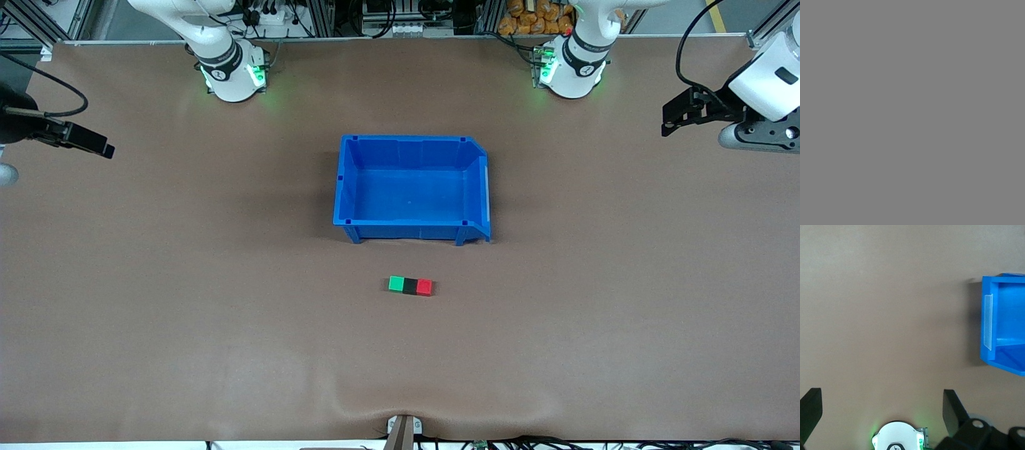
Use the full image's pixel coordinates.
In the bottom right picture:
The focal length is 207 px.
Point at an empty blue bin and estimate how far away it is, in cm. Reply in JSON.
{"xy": [987, 328], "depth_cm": 56.9}
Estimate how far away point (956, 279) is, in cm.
57.7
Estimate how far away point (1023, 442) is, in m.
0.09
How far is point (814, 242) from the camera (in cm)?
55.7
